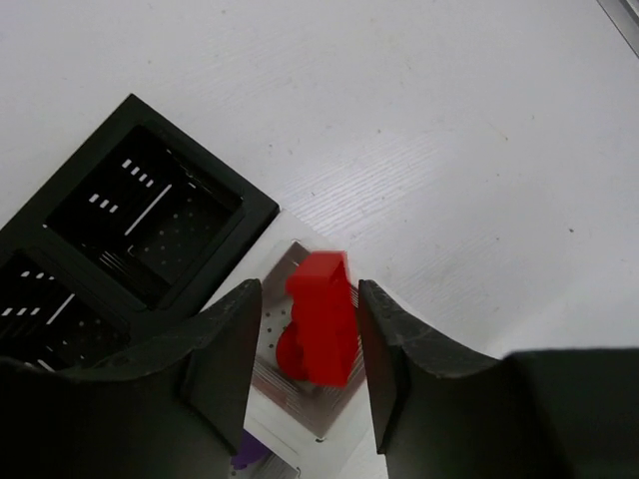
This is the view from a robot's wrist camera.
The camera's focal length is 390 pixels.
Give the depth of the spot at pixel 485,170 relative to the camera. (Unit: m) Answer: In this image, the depth of the spot at pixel 485,170 is roughly 0.367 m.
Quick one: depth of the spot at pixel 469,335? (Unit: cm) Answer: The spot at pixel 469,335 sits 34.2 cm from the camera.
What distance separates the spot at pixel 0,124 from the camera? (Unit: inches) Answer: The distance from the camera to the spot at pixel 0,124 is 13.5 in.
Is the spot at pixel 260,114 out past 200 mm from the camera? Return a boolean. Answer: True
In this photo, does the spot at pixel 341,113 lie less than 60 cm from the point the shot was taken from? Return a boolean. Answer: True
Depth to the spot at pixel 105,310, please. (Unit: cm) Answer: Relative to the camera, the spot at pixel 105,310 sits at a depth of 19.9 cm.
